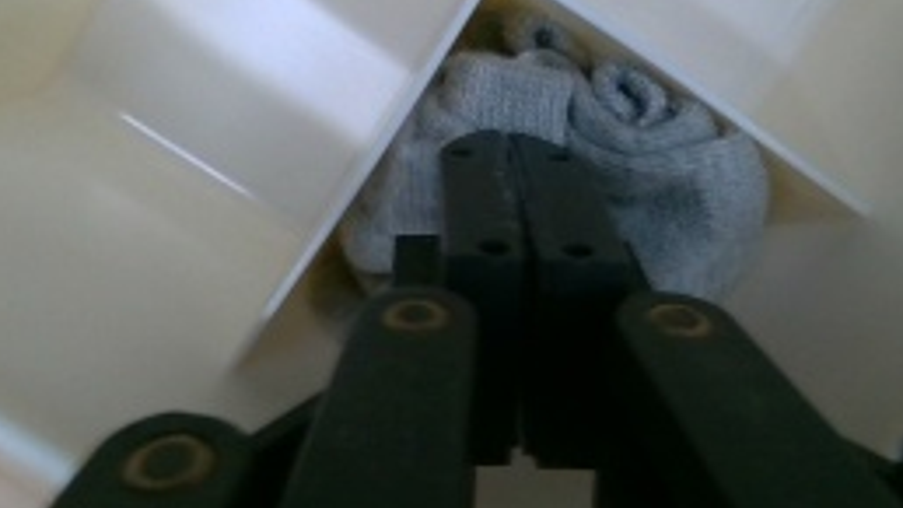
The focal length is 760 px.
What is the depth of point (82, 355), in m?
0.087
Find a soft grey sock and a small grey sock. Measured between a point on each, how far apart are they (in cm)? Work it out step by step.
Soft grey sock: pixel (498, 92), depth ~ 9.9 cm
Small grey sock: pixel (680, 176), depth ~ 9.2 cm
Difference in the image plane ~ 2.4 cm
Depth difference = 9.9 - 9.2 = 0.7 cm
Total distance = sqrt(difference in the image plane**2 + depth difference**2) = sqrt(2.4**2 + 0.7**2) = 2.5 cm
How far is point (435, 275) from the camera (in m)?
0.084
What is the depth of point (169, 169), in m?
0.139
